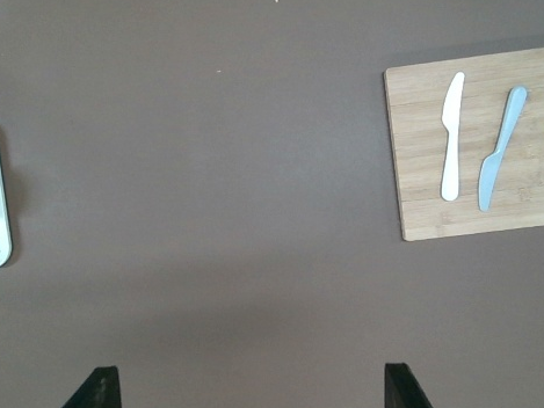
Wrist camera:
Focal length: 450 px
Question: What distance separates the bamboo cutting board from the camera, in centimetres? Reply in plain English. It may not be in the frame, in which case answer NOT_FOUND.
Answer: From where the picture was taken, the bamboo cutting board is about 59.7 cm away.

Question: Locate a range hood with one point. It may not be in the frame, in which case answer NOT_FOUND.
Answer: NOT_FOUND

